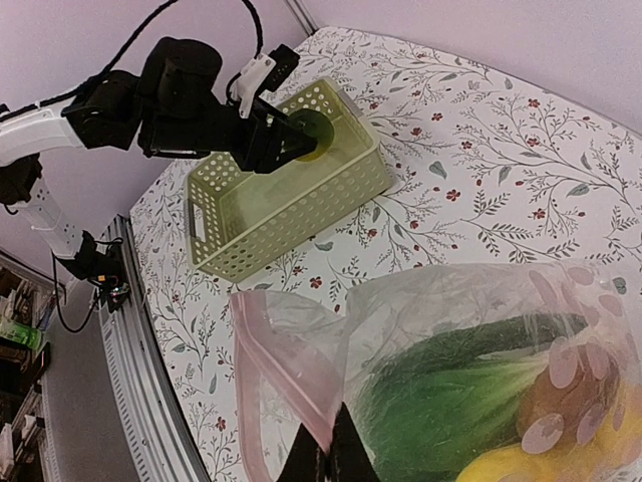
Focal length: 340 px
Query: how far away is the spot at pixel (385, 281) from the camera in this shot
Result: Around 37.8 cm.
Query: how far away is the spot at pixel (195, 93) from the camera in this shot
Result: Around 28.5 cm.
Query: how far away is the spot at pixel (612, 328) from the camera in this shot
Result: Around 22.2 cm.
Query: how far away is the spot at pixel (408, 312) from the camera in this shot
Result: Around 34.4 cm.
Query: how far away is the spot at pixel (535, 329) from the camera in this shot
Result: Around 26.2 cm.
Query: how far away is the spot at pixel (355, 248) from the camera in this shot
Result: Around 42.3 cm.
